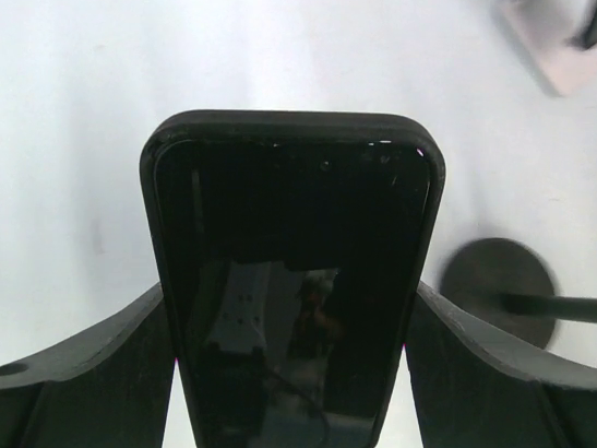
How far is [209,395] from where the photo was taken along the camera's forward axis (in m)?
0.151

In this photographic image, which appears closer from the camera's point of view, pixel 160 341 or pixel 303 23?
pixel 160 341

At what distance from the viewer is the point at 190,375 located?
0.475 ft

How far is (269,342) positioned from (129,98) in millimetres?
262

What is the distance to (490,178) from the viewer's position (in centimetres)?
38.4

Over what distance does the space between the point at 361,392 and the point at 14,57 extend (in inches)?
13.28

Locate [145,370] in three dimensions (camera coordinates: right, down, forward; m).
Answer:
(-0.037, 0.035, 0.102)

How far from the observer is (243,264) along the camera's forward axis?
0.120 m

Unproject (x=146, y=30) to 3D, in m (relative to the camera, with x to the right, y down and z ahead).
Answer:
(-0.120, -0.154, 0.338)

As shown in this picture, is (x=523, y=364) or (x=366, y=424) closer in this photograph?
(x=523, y=364)

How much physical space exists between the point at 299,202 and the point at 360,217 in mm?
17

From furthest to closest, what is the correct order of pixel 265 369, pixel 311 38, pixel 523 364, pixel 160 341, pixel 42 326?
pixel 311 38 > pixel 42 326 > pixel 265 369 > pixel 160 341 > pixel 523 364

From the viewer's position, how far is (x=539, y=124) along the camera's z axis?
0.404m

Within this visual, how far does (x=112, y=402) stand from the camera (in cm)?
8.5

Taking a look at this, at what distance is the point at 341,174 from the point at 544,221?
1.169ft

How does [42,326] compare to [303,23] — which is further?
[303,23]

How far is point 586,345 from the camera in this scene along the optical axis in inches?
15.04

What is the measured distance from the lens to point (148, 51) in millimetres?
335

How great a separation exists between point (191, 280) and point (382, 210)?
57mm

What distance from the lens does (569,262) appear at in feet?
1.280

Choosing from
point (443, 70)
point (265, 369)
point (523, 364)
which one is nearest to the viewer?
point (523, 364)

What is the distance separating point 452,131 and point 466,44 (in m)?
0.090

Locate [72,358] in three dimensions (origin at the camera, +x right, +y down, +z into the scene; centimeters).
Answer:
(-4.2, 2.5, 7.9)
